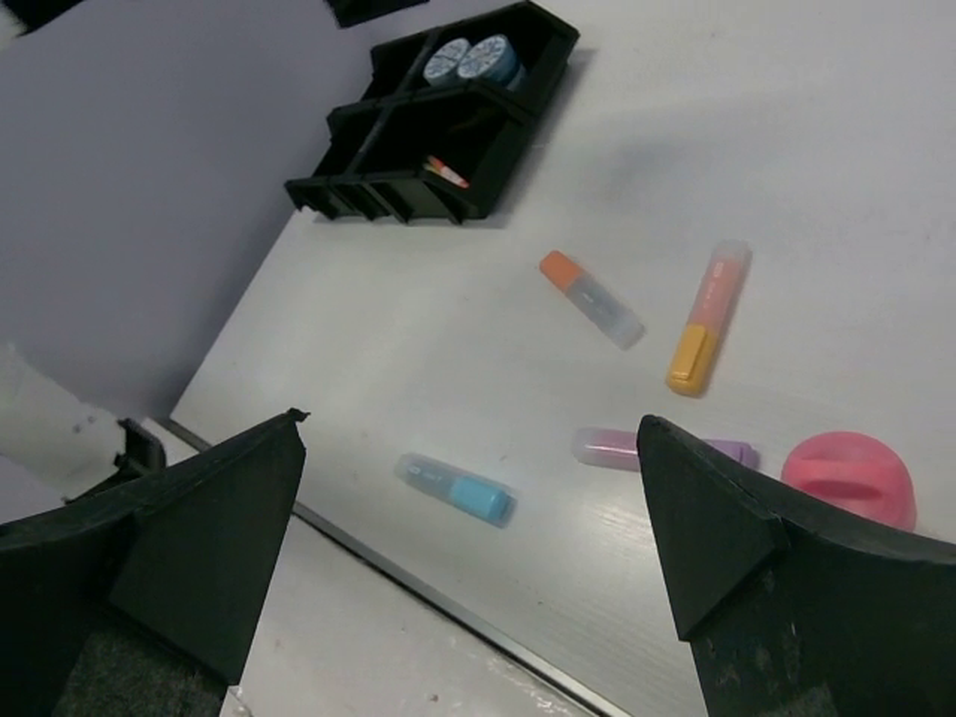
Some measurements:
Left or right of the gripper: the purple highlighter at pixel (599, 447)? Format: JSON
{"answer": "right"}
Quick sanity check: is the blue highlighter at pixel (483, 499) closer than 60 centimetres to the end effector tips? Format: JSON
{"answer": true}
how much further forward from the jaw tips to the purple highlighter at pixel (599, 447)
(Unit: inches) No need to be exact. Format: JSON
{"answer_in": 5}
